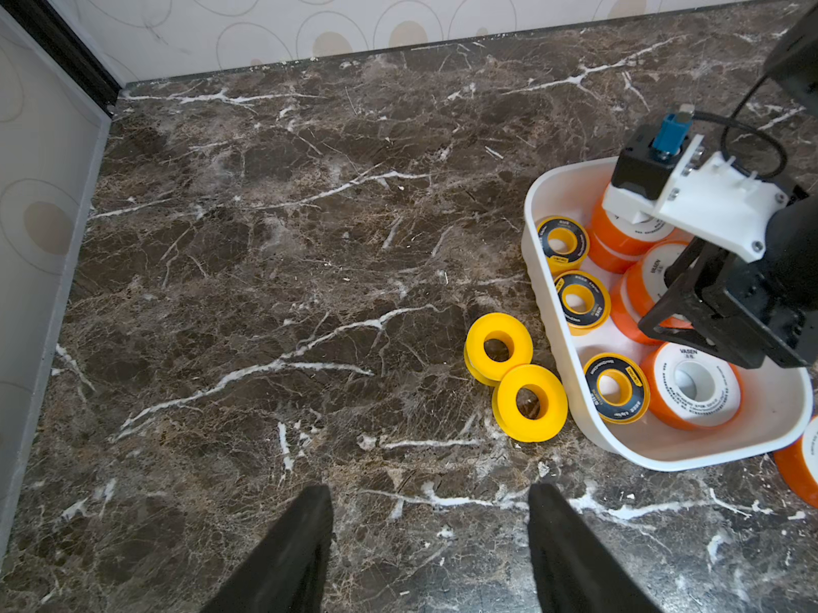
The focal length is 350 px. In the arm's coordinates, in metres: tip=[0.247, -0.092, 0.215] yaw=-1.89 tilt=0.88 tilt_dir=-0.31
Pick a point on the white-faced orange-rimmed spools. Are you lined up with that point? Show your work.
White-faced orange-rimmed spools: at (695, 384)
Spot straight below the gripper: (432, 476)
Error right in the picture ≈ 0.224 m
Error up in the picture ≈ 0.065 m
Picture right, in the arm's axes = (cos(yaw), sin(yaw)) = (cos(-1.89), sin(-1.89)) = (-0.314, -0.949)
Picture up, in the arm's axes = (-sin(yaw), cos(yaw)) = (0.949, -0.314)
Move = error right · picture right + error up · picture up = 0.224 · (-0.314, -0.949) + 0.065 · (0.949, -0.314) = (-0.009, -0.233) m
Goal = tip + move = (0.247, -0.092) + (-0.009, -0.233) = (0.238, -0.325) m
Distance to move = √((-0.009)² + (-0.233)²) = 0.233 m
Lined up (within 0.02 m)? 0.233 ≥ 0.02, so no
